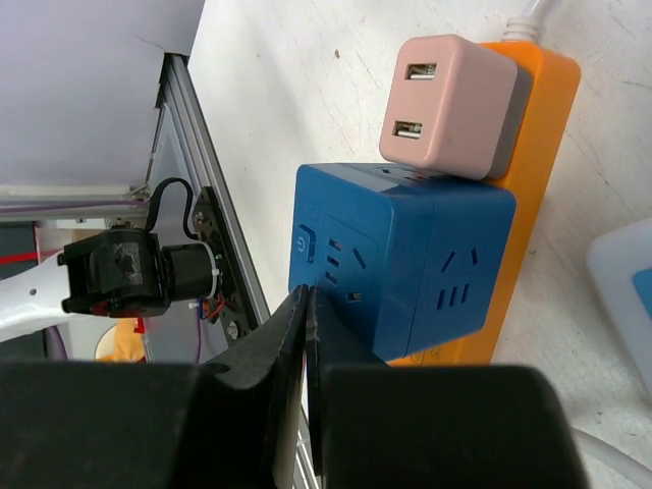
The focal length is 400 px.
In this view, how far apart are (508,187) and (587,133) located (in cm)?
3.9

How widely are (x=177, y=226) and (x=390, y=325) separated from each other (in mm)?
530

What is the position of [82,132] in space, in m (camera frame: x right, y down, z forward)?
(-0.375, -0.181, 0.606)

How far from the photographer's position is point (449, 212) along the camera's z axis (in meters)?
0.12

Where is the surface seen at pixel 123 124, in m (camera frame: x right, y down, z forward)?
(-0.320, -0.199, 0.625)

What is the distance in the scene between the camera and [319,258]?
0.15m

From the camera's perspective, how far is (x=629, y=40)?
14.2 centimetres

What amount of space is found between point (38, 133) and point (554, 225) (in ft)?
2.22

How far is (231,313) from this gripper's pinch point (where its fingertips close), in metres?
0.31

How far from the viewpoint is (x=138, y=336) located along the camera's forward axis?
1253mm

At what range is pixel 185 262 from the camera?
1.380ft

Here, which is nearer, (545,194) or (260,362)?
(260,362)

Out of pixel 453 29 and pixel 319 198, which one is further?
pixel 453 29

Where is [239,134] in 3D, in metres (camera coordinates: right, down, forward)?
(-0.088, -0.118, 0.406)

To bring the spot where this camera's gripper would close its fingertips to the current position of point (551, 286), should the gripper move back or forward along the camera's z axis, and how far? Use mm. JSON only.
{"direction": "forward", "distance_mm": 21}

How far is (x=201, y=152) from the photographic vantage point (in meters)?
0.51

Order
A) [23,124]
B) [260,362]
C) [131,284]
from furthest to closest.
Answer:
[23,124] → [131,284] → [260,362]

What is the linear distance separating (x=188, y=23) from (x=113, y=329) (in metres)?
1.21

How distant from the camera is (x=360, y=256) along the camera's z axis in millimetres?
129

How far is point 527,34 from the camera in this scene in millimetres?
165

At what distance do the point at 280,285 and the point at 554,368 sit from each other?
23.7 cm

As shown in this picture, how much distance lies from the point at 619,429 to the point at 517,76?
0.457ft

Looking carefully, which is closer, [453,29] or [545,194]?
[545,194]

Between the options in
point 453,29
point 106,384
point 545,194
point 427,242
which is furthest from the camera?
point 453,29

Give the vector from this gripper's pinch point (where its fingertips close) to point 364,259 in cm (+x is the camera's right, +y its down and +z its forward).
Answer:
(1.8, -1.4, -2.3)

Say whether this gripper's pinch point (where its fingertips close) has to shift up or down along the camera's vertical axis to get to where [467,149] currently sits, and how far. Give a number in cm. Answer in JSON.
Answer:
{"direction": "up", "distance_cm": 5.0}

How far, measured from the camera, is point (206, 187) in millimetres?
478
